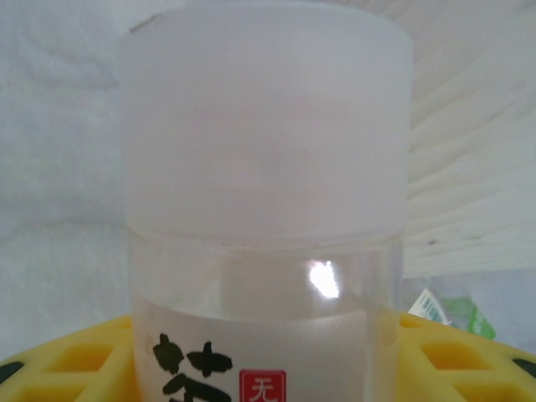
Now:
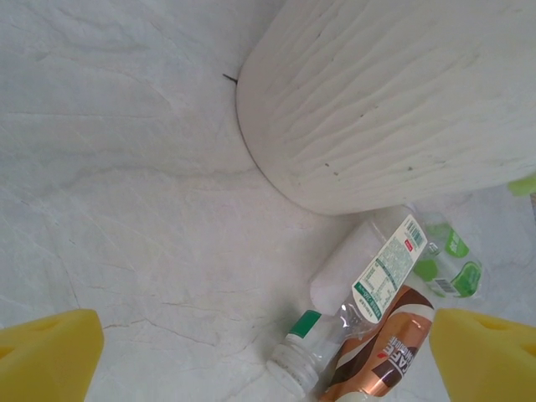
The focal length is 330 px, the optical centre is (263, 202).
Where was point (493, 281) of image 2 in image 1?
hidden
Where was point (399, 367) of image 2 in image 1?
out of view
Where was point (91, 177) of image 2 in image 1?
[35, 233]
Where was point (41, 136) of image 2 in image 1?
out of view
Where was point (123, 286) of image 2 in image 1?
hidden
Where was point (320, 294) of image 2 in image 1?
hidden
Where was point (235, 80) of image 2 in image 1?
hidden
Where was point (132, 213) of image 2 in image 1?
[82, 279]
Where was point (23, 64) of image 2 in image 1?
out of view
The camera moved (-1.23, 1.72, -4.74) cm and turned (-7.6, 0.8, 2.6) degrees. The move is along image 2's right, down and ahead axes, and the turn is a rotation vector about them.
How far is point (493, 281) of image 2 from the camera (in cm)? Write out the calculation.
Match in image 1: hidden, so can't triangulate
Depth by eye: about 52.0 cm
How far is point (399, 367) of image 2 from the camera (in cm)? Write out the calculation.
Match in image 1: out of view, so can't triangulate
Depth by eye: about 28.5 cm
